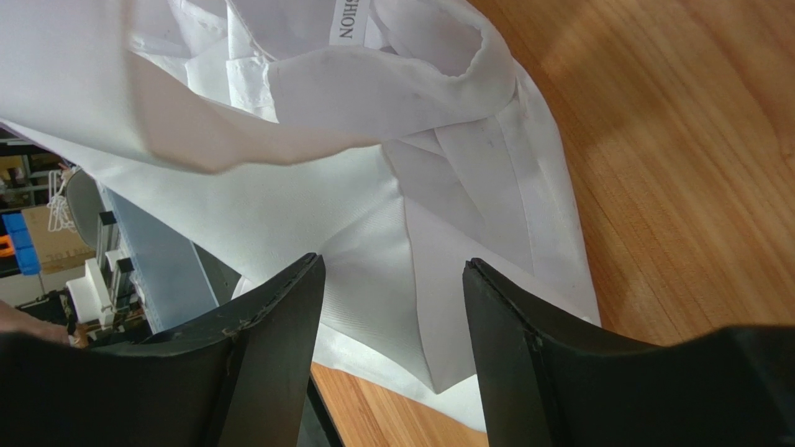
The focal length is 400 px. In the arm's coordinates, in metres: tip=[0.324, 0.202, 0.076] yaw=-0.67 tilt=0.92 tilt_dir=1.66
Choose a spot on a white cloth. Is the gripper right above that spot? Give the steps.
White cloth: pixel (429, 196)
Where the gripper would land: (390, 268)
Gap right in the image ≈ -0.014 m (measured parallel to the ground, though from here the point appears right of the landing spot)
Gap up in the image ≈ 0.019 m
Image right, in the arm's axes = (cos(yaw), sin(yaw)) = (cos(-0.67), sin(-0.67)) = (0.784, -0.621)
Image up, in the arm's axes = (-sin(yaw), cos(yaw)) = (0.621, 0.784)
Move = gap right · image right + gap up · image up = -0.014 · (0.784, -0.621) + 0.019 · (0.621, 0.784) = (0.001, 0.024) m
Goal = tip + move = (0.324, 0.202) + (0.001, 0.024) = (0.325, 0.226) m
Distance to move = √(0.001² + 0.024²) = 0.024 m
Lined up (within 0.02 m)? 0.024 ≥ 0.02, so no
